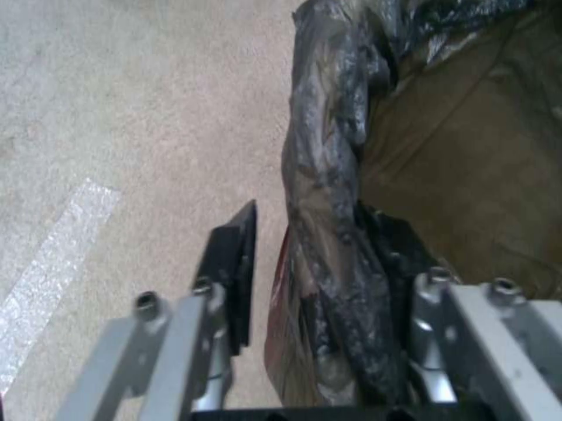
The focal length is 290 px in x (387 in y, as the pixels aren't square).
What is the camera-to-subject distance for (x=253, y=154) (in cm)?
32.6

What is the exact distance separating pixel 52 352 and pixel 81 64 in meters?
0.23

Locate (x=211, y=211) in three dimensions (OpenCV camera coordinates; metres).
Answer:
(-0.071, -0.001, 0.298)

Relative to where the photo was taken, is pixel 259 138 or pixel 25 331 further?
pixel 259 138

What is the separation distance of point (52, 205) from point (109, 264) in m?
0.07

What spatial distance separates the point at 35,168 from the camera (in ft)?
0.91

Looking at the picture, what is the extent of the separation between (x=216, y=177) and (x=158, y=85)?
109 mm

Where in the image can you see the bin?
(333,192)

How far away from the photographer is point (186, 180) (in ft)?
0.99

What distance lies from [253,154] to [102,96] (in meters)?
0.17

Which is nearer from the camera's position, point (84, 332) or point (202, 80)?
point (84, 332)

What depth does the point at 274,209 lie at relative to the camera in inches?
12.29

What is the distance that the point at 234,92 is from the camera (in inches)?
13.55

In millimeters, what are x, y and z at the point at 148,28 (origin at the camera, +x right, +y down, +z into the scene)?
(-160, -169, 348)

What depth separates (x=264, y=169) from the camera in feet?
1.06

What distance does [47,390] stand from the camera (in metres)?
0.23

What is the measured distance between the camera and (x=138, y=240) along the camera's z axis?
10.91 inches
